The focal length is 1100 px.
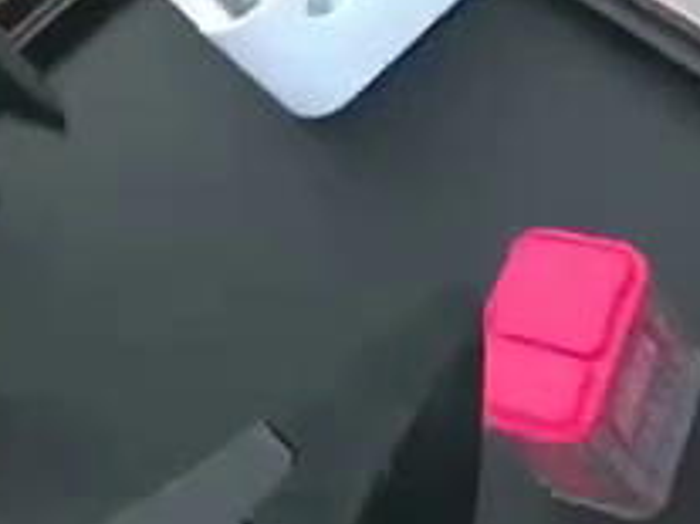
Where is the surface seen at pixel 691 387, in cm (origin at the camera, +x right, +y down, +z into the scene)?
(12.0, 4.5, 37.8)

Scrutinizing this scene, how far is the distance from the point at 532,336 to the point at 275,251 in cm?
21.0

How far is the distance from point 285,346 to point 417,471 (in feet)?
1.360

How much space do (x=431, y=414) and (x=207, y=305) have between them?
0.450 metres

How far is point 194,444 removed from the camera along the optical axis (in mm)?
491

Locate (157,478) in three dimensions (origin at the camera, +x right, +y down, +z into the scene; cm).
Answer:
(-7.7, 8.8, 49.2)

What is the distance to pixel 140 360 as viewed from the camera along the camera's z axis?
530 mm

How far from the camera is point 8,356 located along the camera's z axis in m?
0.574

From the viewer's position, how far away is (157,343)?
530mm

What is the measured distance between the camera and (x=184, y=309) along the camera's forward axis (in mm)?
533

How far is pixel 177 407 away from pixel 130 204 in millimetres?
129

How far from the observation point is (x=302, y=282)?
0.505 metres

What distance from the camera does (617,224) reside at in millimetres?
438

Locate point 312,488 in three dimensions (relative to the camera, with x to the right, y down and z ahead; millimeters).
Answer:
(-2, 13, 69)

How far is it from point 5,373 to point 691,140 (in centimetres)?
34.3

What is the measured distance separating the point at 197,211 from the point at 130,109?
100mm

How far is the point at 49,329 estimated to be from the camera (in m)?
0.570

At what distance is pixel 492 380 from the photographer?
13.20 inches
